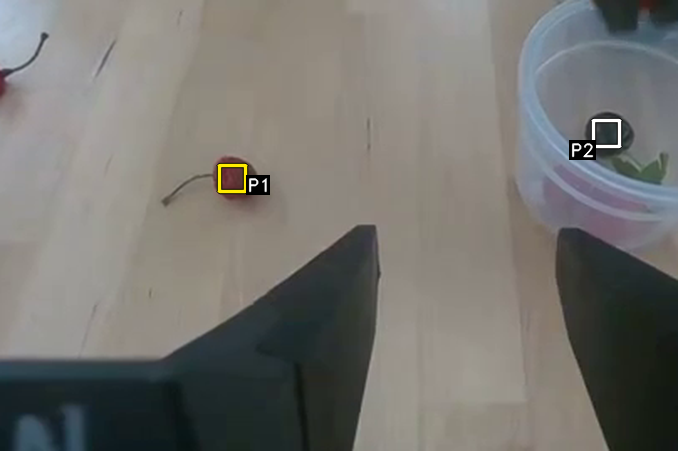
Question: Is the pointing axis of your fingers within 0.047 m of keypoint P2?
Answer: No.

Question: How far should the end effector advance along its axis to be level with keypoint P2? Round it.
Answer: The approach-axis offset between the TCP and keypoint P2 is 0.16 m.

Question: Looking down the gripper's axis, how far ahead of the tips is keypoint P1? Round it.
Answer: Counting only the direction the gripper points, keypoint P1 is ahead of the jaw tips by 0.16 m.

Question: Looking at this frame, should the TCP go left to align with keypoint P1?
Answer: Yes.

